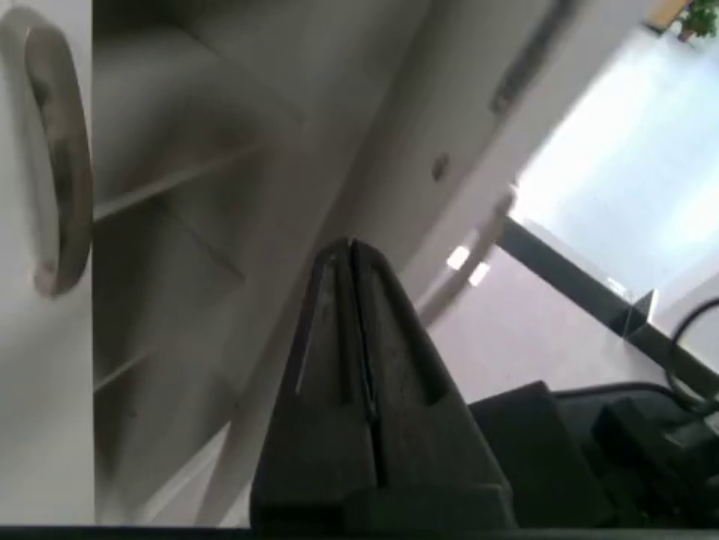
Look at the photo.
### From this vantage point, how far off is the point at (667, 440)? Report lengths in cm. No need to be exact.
28 centimeters

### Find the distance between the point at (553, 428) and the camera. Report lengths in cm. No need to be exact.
29 centimeters

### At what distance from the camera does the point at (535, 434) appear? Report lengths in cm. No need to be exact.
29 centimeters

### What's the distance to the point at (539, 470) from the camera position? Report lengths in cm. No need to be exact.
28 centimeters

